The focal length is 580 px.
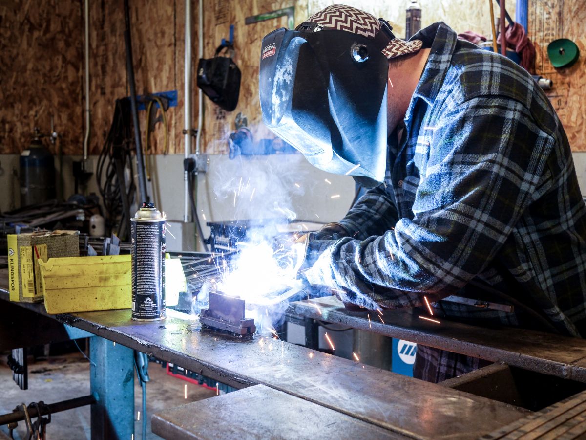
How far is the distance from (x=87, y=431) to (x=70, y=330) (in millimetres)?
1652

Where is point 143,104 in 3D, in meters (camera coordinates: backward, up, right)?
(-6.38, 1.27, -1.64)

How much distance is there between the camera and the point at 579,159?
3283 millimetres

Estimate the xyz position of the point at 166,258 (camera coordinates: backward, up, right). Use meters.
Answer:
(-2.01, -0.13, -0.44)

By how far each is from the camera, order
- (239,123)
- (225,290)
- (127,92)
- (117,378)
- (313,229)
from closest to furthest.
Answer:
(225,290), (117,378), (313,229), (239,123), (127,92)

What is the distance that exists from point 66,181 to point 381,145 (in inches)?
252

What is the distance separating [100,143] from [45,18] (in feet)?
5.25

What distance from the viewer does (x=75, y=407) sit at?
2480 mm

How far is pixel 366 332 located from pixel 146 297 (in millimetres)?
1981

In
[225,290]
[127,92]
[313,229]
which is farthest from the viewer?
[127,92]

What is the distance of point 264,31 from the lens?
5027mm

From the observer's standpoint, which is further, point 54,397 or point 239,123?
point 239,123

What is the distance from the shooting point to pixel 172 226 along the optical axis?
558 cm

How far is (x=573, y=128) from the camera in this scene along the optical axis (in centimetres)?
335

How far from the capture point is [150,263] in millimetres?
1730

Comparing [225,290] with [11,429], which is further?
[11,429]

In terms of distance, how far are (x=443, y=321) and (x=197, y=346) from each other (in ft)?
2.42

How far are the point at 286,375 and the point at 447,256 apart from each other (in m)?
0.46

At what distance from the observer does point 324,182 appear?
454 centimetres

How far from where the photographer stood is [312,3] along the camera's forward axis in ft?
14.9

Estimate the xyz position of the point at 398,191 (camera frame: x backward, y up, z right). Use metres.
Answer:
(-1.80, 0.09, 0.33)

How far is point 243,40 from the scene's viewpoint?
17.1ft

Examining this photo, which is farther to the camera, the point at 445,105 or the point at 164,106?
the point at 164,106
